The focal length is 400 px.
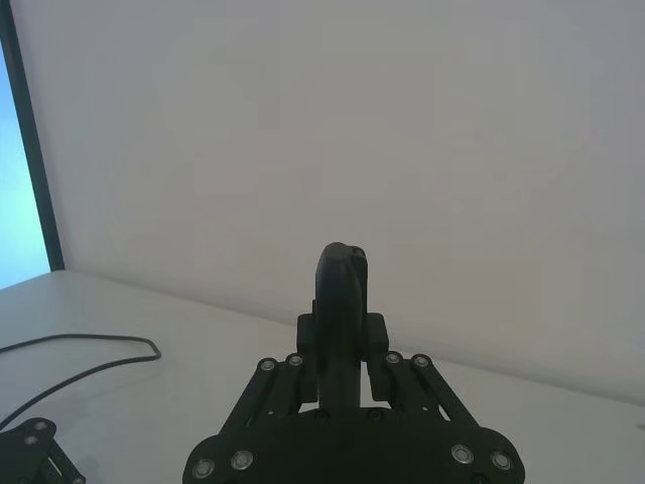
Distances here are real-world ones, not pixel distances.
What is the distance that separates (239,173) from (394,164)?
0.722ft

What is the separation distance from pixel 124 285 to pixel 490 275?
57.4 centimetres

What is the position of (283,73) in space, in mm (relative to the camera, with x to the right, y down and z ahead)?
(-51, -212, 495)

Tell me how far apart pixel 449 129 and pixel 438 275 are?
179mm

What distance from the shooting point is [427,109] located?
1.468ft

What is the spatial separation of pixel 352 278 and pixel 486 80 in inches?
14.27

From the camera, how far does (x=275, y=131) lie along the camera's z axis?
1.709 ft

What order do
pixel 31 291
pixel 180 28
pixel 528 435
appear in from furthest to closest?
pixel 31 291 > pixel 180 28 > pixel 528 435

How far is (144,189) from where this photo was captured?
629mm

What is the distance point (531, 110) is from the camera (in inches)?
16.24

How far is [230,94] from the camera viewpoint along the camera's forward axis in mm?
528

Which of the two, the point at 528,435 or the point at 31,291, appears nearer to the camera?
the point at 528,435

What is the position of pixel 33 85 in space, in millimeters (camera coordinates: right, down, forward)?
(-482, -260, 650)

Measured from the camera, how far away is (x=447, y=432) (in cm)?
10.7

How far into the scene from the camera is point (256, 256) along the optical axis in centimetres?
59.3

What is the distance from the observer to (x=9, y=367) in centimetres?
45.4

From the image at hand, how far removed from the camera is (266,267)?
0.592 meters

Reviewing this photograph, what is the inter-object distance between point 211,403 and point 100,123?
0.475 metres

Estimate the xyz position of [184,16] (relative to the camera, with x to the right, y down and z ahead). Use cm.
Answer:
(-18.5, -29.9, 52.0)

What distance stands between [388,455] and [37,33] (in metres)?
0.791

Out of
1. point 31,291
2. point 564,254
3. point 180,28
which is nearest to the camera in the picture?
point 564,254

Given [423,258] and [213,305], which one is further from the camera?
[213,305]

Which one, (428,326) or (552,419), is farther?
(428,326)
